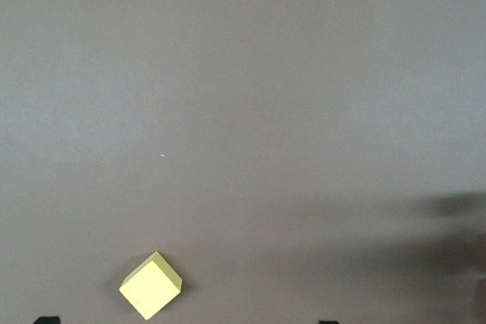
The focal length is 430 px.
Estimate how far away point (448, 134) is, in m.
0.66
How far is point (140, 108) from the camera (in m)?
0.65
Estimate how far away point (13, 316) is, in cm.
66.0
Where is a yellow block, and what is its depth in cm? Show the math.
Location: (152, 285)
Edge pixels: (136, 268), (167, 303)
Apparent size = √((167 - 136)² + (303 - 268)²) = 47 px
Physical size ≈ 6.6 cm
Depth = focal length · physical size / apparent size = 430 · 6.6 / 47 = 60.4 cm
